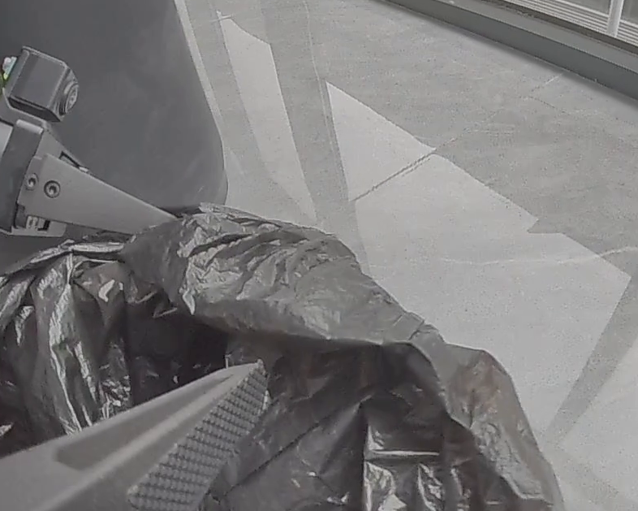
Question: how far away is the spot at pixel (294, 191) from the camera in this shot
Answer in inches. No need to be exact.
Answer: 21

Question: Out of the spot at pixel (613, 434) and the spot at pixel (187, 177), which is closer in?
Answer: spot at pixel (613, 434)

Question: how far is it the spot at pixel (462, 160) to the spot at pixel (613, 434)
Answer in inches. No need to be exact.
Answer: 14

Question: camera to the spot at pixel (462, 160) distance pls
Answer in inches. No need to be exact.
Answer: 20

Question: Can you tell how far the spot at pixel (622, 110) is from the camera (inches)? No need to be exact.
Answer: 19

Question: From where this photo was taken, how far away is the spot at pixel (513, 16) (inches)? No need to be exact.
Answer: 26

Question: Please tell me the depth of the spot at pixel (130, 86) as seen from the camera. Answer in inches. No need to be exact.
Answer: 14

